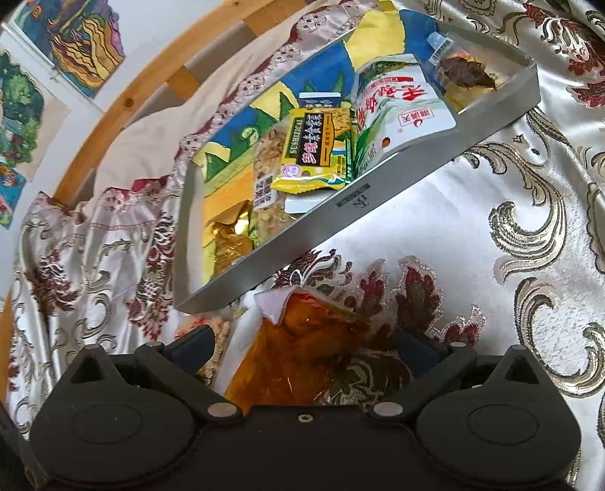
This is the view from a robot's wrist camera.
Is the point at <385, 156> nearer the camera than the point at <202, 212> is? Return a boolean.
true
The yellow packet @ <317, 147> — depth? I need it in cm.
19.4
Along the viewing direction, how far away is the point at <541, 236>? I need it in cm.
11.5
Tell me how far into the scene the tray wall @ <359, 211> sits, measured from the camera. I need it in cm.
17.8
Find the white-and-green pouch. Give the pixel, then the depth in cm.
<400, 110>, 15.2 centimetres
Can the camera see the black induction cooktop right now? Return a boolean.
false
